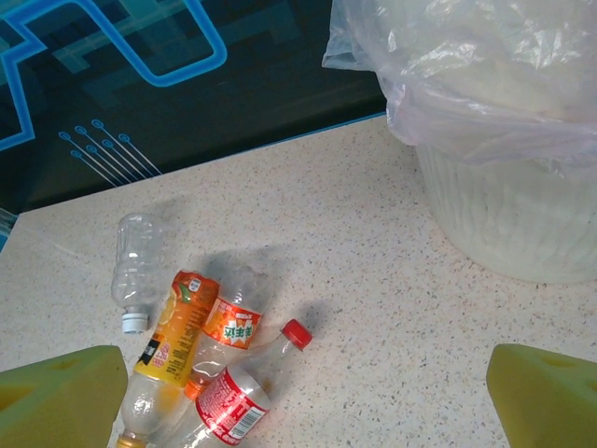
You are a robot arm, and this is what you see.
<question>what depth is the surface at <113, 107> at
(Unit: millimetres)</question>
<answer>550 mm</answer>
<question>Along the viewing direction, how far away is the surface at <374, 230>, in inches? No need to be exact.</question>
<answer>17 in</answer>
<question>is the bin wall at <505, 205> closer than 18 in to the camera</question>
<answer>yes</answer>
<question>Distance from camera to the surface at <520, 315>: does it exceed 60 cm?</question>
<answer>no</answer>
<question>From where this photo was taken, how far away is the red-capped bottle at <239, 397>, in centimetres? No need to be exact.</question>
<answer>34 cm</answer>
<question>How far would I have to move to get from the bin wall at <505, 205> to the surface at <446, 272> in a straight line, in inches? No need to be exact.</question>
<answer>6 in</answer>
